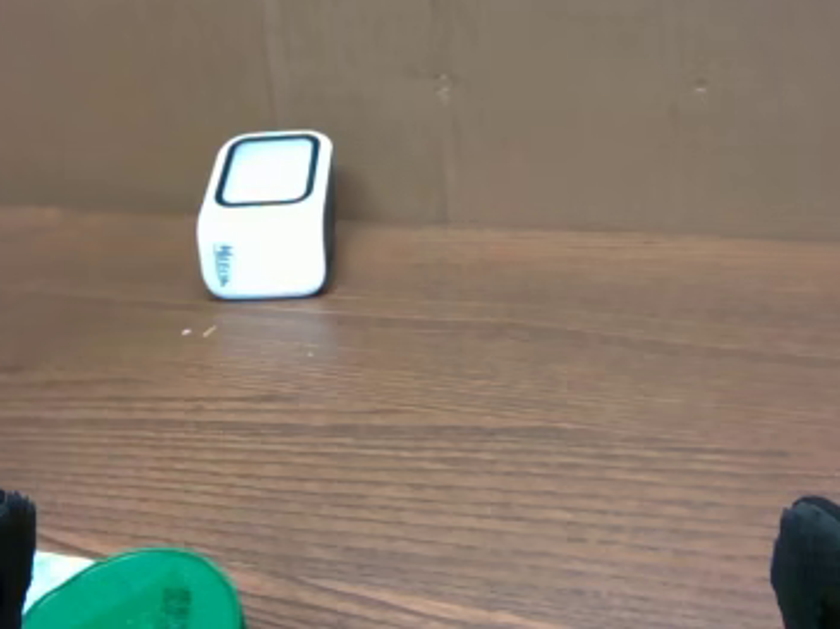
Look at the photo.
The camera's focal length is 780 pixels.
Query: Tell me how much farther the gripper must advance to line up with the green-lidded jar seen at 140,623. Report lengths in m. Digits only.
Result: 0.078
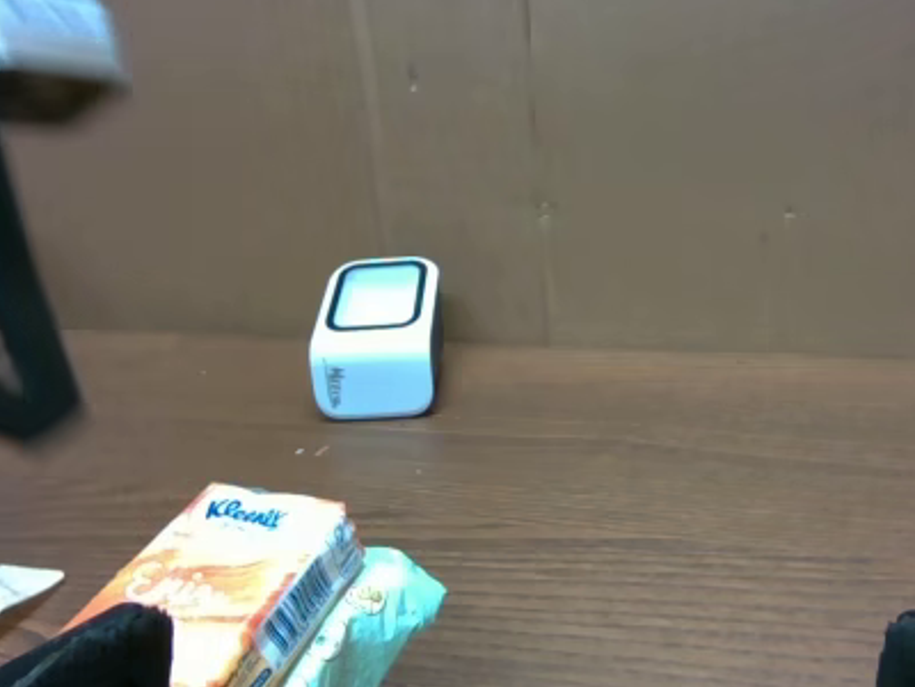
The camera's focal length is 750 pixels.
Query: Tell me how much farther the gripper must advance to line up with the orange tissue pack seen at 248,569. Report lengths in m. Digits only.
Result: 0.087
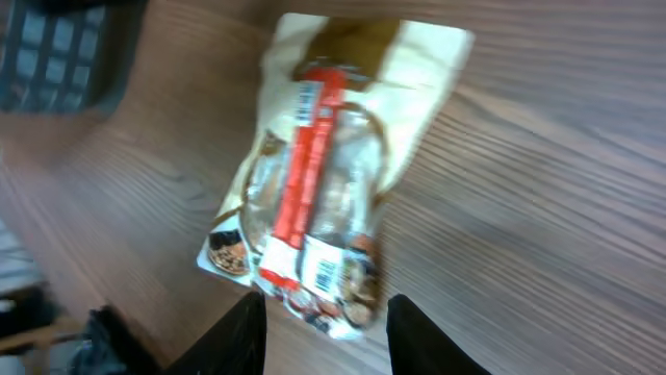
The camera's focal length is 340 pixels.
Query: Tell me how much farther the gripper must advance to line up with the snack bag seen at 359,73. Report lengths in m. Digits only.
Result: 0.167
